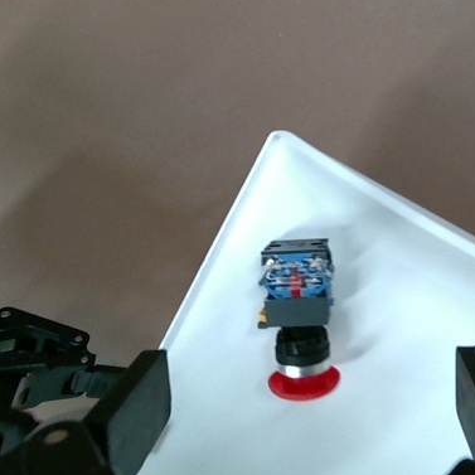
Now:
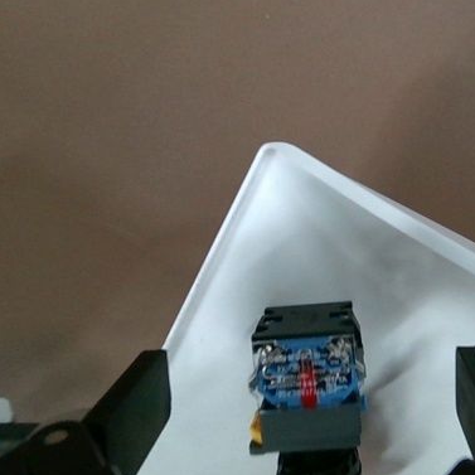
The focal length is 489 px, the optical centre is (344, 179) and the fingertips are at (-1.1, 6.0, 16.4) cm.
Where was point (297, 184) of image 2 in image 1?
[295, 160]
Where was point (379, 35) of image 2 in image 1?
[367, 51]
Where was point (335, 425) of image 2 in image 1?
[312, 310]
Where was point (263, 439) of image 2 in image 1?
[267, 318]
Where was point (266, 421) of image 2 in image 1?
[269, 306]
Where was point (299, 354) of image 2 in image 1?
[290, 263]
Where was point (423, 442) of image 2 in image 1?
[375, 341]
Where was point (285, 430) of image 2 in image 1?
[280, 312]
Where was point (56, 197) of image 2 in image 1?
[112, 177]
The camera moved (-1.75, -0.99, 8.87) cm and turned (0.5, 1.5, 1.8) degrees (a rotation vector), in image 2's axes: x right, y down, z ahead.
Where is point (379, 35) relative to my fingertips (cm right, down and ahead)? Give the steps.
In image 1: (367, 51)
Lens distortion: small
Without the rotation = (367, 51) rotated by (-0.5, -1.5, -1.8) degrees = (350, 55)
Shift in x = 350 - 379 = -29 px
Pixels from centre = 350 - 344 = 6 px
Depth = (focal length * move right - pixels from centre * move ahead) / shift = (489 * (-1.75) - 6 * 8.87) / (-29) = (-855.75 - 53.22) / (-29) = -908.97 / (-29) = 31.3 cm
Right of the camera = (x - centre x) * depth / focal length = (379 - 344) * 31.3 / 489 = 2.2 cm
Down from the camera = (y - centre y) * depth / focal length = (35 - 179) * 31.3 / 489 = -9.2 cm
Offset = (right, down, depth) - fingertips = (2.2, -9.2, 31.3) - (-1.1, 6.0, 16.4) = (3.3, -15.2, 14.9) cm
Between the fingers? no
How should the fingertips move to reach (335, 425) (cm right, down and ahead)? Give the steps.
In image 1: (312, 310)
Lens distortion: small
Without the rotation = (312, 310) rotated by (-0.5, -1.5, -1.8) degrees = (303, 316)
Shift in y = 316 - 425 = -109 px
Pixels from centre = 316 - 179 = 137 px
Depth = (focal length * move down - pixels from centre * move ahead) / shift = (489 * (-0.99) - 137 * 8.87) / (-109) = (-484.11 - 1215.19) / (-109) = -1699.3 / (-109) = 15.6 cm
Right of the camera = (x - centre x) * depth / focal length = (335 - 344) * 15.6 / 489 = -0.3 cm
Down from the camera = (y - centre y) * depth / focal length = (425 - 179) * 15.6 / 489 = 7.8 cm
Offset = (right, down, depth) - fingertips = (-0.3, 7.8, 15.6) - (-1.1, 6.0, 16.4) = (0.8, 1.8, -0.8) cm
Between the fingers? no
